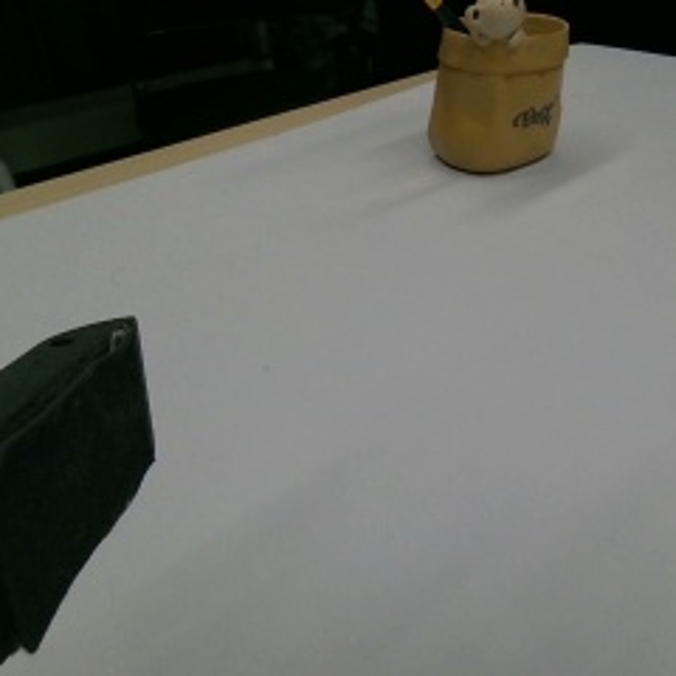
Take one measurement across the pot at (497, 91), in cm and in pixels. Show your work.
Real size: about 7.0 cm
Opposite edges: (498, 43), (498, 170)
Apparent size = 170 - 43 = 127 px
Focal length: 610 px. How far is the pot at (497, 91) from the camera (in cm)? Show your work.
Distance = focal length * real size / apparent size = 610 * 7.0 / 127 = 33.6 cm
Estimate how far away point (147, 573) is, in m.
0.167
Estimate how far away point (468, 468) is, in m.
0.195
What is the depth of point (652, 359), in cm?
23.5
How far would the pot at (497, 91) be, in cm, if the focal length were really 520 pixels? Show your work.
Distance = focal length * real size / apparent size = 520 * 7.0 / 127 = 28.7 cm
